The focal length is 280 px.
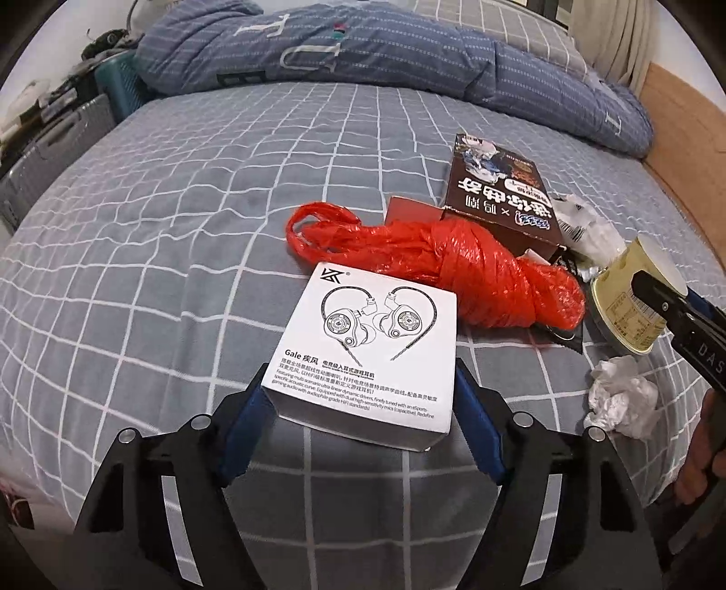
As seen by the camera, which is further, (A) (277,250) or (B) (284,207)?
(B) (284,207)

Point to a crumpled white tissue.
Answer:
(624, 395)

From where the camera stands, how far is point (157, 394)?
0.391ft

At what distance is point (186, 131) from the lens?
350 mm

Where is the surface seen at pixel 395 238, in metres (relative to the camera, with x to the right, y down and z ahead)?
(0.017, -0.029, 0.132)

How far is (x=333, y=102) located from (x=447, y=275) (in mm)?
474

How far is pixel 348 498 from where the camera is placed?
10.2 cm

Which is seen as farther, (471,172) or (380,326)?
(471,172)

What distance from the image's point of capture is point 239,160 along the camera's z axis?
0.265m

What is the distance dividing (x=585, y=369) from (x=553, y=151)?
53.3 centimetres

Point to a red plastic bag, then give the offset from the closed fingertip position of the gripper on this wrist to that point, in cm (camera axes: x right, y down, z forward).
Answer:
[453, 272], offset (4.7, -4.8, 0.3)

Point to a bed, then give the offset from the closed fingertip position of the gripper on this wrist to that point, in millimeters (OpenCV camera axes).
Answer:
(190, 191), offset (-167, -140, 95)

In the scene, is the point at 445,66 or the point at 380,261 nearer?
the point at 380,261

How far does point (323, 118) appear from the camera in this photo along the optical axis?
1.197 feet

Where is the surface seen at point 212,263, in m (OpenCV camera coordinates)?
(-0.100, -0.023, 0.170)

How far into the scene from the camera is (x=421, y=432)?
9.0cm

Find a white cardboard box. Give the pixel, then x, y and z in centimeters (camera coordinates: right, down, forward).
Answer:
[367,349], at (0.3, 1.9, 10.4)

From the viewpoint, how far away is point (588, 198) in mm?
308

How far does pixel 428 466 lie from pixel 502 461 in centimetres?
6.8

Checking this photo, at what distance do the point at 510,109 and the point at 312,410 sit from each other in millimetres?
820

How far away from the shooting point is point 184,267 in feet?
0.554
